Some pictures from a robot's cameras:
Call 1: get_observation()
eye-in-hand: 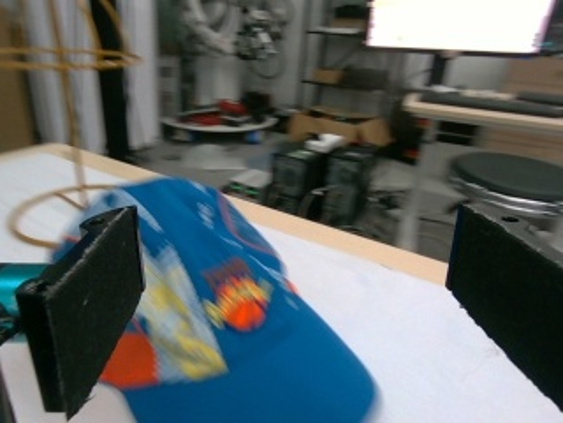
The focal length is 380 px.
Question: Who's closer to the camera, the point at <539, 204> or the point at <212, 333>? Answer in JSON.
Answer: {"answer": "point at <212, 333>"}

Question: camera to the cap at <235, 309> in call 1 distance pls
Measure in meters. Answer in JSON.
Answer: {"answer_m": 0.23}

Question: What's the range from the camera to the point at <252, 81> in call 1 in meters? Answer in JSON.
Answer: {"answer_m": 3.63}

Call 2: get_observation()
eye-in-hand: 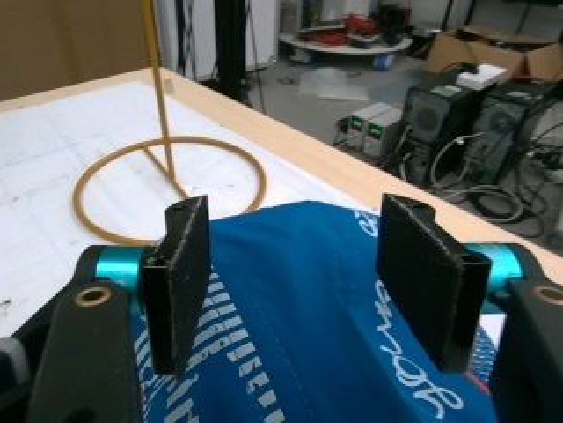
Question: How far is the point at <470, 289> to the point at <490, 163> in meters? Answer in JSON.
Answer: {"answer_m": 1.64}

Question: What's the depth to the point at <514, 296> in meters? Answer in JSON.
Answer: {"answer_m": 0.07}

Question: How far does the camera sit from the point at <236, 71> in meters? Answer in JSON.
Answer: {"answer_m": 1.38}

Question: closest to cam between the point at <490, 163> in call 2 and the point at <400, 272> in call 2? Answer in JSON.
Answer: {"answer": "point at <400, 272> in call 2"}

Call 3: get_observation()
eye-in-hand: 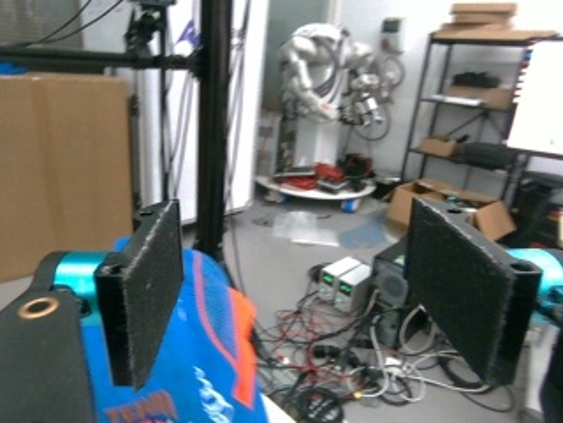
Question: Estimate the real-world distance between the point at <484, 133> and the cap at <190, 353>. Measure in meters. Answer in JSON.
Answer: {"answer_m": 3.21}

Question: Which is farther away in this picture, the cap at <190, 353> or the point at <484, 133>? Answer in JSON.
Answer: {"answer": "point at <484, 133>"}

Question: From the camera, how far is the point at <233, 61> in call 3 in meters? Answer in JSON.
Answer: {"answer_m": 1.24}

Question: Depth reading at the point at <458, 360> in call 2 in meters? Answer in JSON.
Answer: {"answer_m": 0.08}

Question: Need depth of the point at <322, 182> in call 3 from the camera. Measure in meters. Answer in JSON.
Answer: {"answer_m": 2.95}

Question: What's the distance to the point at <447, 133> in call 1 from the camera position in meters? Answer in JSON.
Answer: {"answer_m": 2.54}

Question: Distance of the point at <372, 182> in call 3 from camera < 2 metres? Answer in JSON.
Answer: {"answer": false}

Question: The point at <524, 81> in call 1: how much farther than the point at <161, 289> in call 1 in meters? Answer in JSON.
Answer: {"answer_m": 1.93}

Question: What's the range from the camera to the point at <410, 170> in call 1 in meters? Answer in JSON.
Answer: {"answer_m": 2.84}

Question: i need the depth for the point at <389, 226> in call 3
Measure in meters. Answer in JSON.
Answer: {"answer_m": 2.78}

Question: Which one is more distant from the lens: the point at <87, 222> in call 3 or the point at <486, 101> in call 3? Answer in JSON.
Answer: {"answer": "point at <486, 101> in call 3"}

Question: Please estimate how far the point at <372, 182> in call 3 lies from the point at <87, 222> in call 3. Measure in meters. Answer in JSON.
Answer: {"answer_m": 2.21}

